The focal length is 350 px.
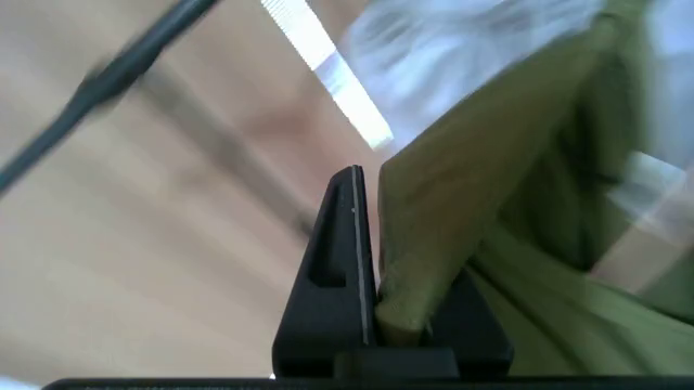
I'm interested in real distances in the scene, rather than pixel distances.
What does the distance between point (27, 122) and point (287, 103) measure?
1.648 ft

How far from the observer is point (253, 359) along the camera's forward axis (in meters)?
1.26

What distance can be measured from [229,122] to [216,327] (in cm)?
71.5

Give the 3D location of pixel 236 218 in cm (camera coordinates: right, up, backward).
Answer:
(-25.3, -5.5, -84.7)

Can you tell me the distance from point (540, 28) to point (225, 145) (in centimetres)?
58.1

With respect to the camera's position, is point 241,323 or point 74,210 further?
point 241,323

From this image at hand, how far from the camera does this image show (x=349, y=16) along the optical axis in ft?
1.99

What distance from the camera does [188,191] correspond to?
0.79 metres

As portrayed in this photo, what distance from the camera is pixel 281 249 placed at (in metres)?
0.93

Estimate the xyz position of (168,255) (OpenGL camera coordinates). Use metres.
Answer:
(-0.440, -0.152, -0.889)

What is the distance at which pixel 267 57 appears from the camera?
637mm

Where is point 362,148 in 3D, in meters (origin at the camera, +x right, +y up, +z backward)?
(0.045, 0.102, -0.768)

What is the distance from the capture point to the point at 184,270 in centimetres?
92.4

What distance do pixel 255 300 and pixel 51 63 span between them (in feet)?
2.44

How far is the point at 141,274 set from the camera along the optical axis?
0.91 m

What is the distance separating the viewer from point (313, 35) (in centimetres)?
62.2

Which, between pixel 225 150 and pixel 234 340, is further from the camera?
pixel 234 340

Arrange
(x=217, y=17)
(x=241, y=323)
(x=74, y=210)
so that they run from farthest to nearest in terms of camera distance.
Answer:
(x=241, y=323) → (x=74, y=210) → (x=217, y=17)

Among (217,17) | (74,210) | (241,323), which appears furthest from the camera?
(241,323)

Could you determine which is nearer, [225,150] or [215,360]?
[225,150]

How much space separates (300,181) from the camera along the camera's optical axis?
2.609 ft

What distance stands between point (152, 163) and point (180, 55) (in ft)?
0.82

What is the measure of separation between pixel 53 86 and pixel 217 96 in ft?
0.96
